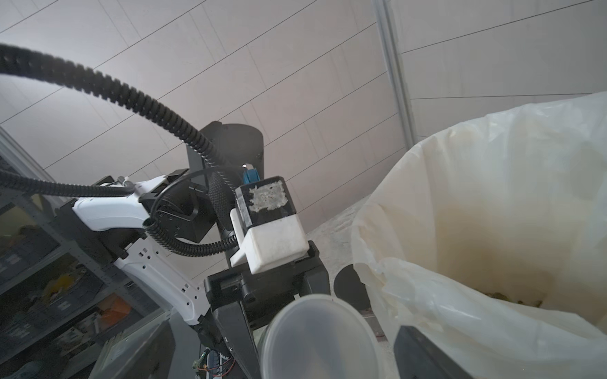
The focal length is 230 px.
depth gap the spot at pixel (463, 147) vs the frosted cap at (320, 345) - 21 cm.
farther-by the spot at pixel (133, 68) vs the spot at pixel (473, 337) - 45 cm.
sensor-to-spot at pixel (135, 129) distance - 63 cm.
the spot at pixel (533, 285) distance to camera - 36 cm.
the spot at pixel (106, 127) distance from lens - 61 cm.
